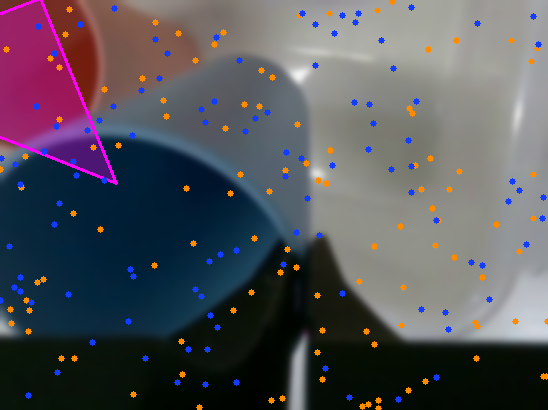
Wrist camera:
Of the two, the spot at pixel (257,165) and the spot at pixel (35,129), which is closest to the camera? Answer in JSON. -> {"value": "spot at pixel (257,165)"}
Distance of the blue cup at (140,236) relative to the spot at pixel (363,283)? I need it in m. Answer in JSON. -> {"value_m": 0.103}
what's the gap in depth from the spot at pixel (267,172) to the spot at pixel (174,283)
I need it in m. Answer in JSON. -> {"value_m": 0.061}
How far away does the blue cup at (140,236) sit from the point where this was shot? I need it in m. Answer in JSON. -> {"value_m": 0.196}
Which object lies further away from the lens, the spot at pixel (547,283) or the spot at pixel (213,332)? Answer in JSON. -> {"value": "spot at pixel (547,283)"}
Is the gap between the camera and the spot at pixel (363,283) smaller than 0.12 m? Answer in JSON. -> {"value": false}
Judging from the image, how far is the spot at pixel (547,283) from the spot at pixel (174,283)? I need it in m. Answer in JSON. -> {"value_m": 0.247}
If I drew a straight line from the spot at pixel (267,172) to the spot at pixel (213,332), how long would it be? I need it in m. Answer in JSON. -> {"value_m": 0.057}
